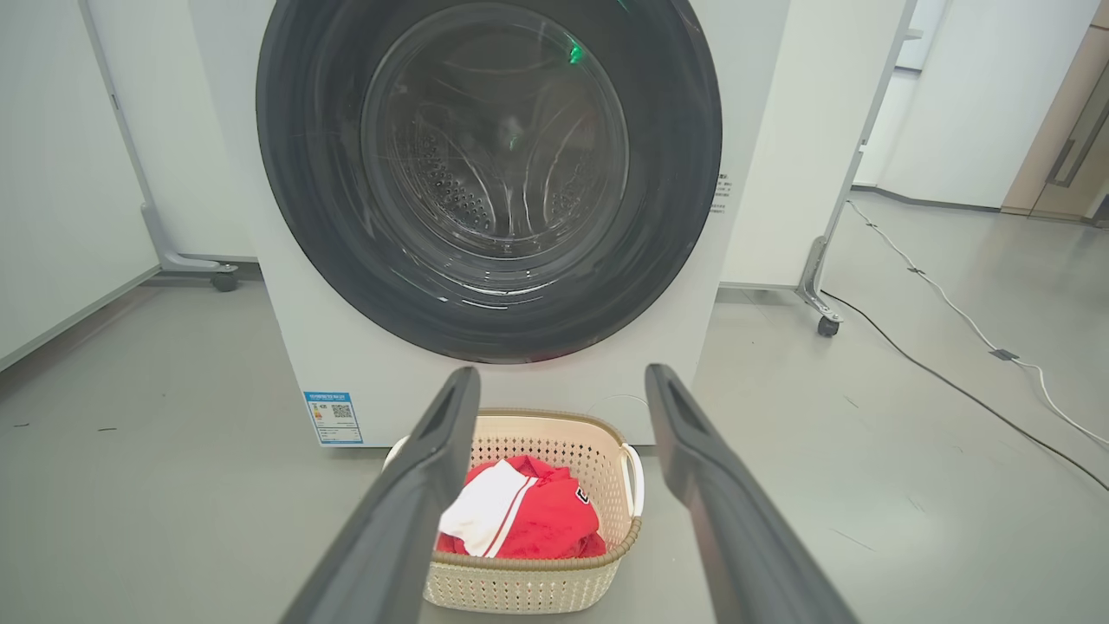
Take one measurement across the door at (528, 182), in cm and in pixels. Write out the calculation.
Actual size ≈ 48.2 cm
Edge pixels: (269, 182), (716, 182)
Size in the image = 716 - 269 = 447 px
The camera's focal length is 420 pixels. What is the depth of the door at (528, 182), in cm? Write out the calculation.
Distance = focal length * actual size / size in the image = 420 * 48.2 / 447 = 45.3 cm
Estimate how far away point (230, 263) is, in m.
1.07
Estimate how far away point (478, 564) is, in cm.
41.0
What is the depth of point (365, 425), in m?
0.64
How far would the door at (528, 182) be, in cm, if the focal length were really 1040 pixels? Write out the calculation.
Distance = focal length * actual size / size in the image = 1040 * 48.2 / 447 = 112.1 cm
